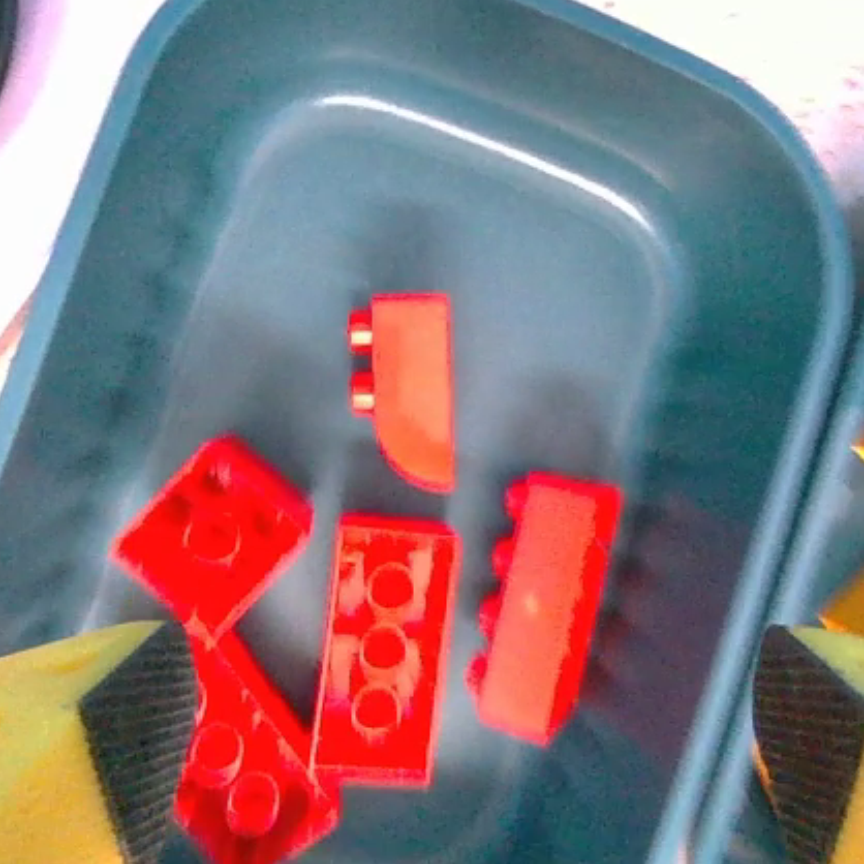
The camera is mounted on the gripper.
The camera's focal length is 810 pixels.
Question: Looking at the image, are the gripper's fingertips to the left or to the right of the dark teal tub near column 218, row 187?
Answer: right

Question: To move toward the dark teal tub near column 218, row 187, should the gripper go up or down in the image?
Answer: up

